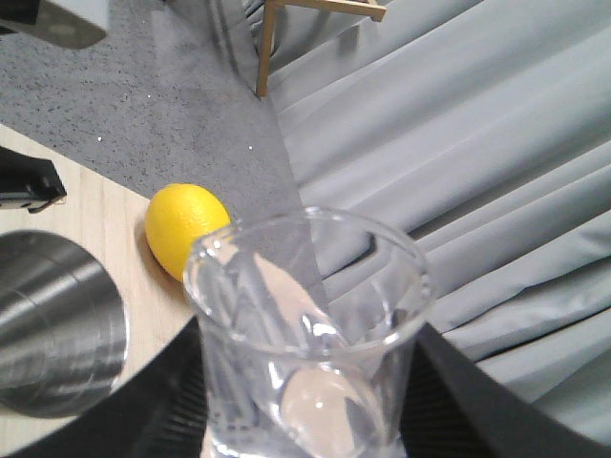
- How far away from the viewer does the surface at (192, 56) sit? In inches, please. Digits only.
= 28
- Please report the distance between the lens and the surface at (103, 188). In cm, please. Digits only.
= 36
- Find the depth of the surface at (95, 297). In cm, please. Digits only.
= 14
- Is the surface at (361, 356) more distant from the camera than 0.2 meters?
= No
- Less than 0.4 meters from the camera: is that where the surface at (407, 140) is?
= No
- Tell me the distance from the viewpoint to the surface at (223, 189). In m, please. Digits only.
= 0.58
